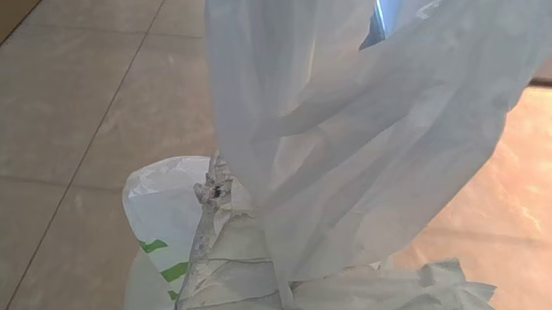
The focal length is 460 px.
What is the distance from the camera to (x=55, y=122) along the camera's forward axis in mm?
1054

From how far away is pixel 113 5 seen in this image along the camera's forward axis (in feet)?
4.830

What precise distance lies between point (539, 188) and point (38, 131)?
3.700ft

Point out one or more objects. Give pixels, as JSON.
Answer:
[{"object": "trash bag", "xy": [338, 84]}]

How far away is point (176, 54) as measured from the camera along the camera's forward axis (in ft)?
4.259

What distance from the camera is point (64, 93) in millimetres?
1130

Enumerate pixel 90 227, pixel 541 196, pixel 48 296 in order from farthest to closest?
pixel 541 196 → pixel 90 227 → pixel 48 296

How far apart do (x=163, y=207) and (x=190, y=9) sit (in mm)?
1362

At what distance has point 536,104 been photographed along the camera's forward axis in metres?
1.264

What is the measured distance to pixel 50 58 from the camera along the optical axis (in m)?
1.236

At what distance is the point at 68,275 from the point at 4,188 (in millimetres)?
270

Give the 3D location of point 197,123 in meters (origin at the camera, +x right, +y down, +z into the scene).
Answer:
(-0.192, -0.075, 1.096)

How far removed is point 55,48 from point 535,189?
4.157 ft

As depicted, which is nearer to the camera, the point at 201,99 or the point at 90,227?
the point at 90,227

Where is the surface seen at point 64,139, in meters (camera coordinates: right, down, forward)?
(-0.489, -0.035, 1.014)

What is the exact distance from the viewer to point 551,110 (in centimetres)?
125.1

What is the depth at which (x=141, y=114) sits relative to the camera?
3.620 ft

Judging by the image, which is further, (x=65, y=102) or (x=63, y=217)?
(x=65, y=102)
